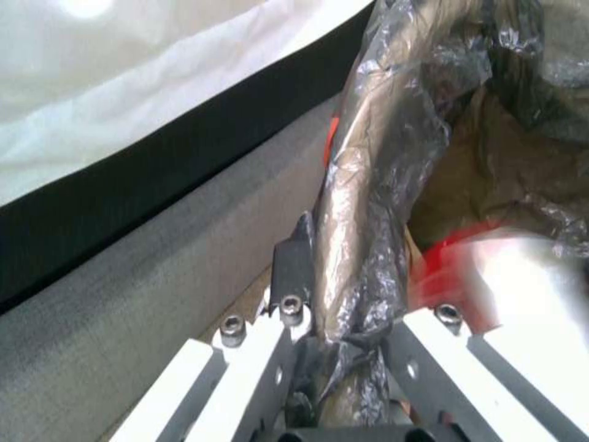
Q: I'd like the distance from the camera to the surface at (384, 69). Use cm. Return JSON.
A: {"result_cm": 12.2}
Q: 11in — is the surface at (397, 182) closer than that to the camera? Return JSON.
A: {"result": true}
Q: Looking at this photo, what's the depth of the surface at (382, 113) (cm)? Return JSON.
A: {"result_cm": 11.9}
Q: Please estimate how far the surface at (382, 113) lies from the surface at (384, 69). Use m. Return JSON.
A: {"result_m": 0.015}
